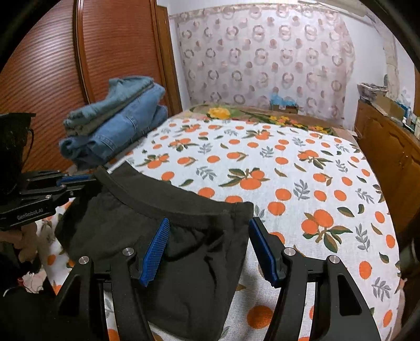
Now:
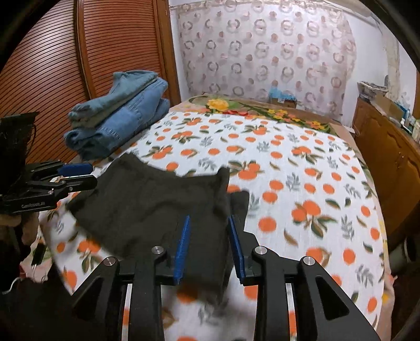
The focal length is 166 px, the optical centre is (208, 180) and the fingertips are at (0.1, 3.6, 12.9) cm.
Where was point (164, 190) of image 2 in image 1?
[157, 201]
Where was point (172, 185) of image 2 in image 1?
[167, 196]
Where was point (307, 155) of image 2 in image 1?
[315, 159]
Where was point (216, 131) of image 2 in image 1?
[216, 137]
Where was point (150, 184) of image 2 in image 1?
[143, 194]
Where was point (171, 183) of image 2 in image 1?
[165, 193]
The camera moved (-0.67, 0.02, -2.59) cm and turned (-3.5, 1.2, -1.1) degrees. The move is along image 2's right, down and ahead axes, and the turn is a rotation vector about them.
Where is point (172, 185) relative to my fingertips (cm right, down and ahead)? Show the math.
Same point in image 1: (167, 196)
Lens distortion: too large to triangulate
Depth by eye ≈ 21.2 cm
Right of the camera = (x - centre x) × depth / focal length = (172 - 208) × 21.2 / 166 = -4.6 cm
Down from the camera = (y - centre y) × depth / focal length = (185 - 180) × 21.2 / 166 = 0.6 cm
Offset = (right, down, depth) - fingertips = (-4.6, 0.6, 21.2) - (0.1, 3.6, 12.9) = (-4.7, -3.0, 8.3) cm
Between the fingers? no
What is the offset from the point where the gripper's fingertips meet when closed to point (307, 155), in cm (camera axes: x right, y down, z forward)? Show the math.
Same point in image 1: (315, 159)
Lens distortion: too large to triangulate
Depth by eye ≈ 26.5 cm
Right of the camera ≈ 18.6 cm
Down from the camera ≈ -4.6 cm
Offset = (right, down, depth) - fingertips = (18.6, -4.6, 26.5) - (0.1, 3.6, 12.9) = (18.5, -8.2, 13.6) cm
Between the fingers? no
